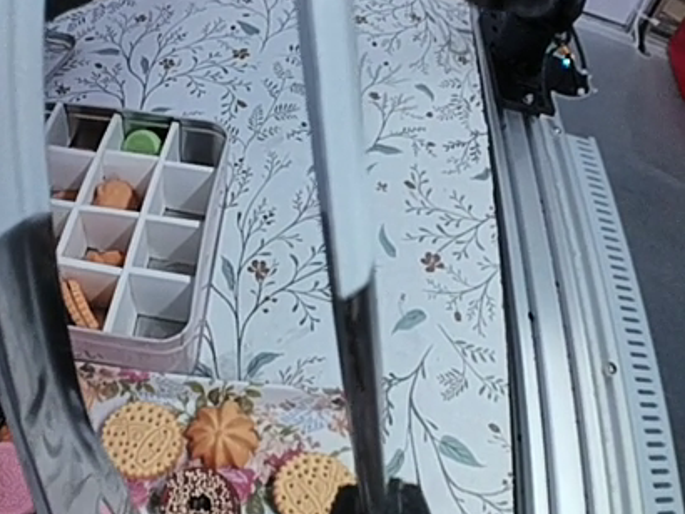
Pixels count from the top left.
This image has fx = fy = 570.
Tell me how far into the scene the point at <482, 301> sits, measured from the camera. (in cm)

42.1 centimeters

Which lies at a shorter distance from the camera: the point at <465, 503> or the point at <510, 372>?

the point at <465, 503>

Is the point at <650, 84> at less than 140 centimeters from the camera?

yep

What's the depth to the point at <71, 99> in cm?

46.3 centimeters

What's the distance to the point at <234, 0> from the camera position in cm?

60.0 centimeters

Does the point at <77, 27> lie beyond 70 centimeters of the camera?

nope

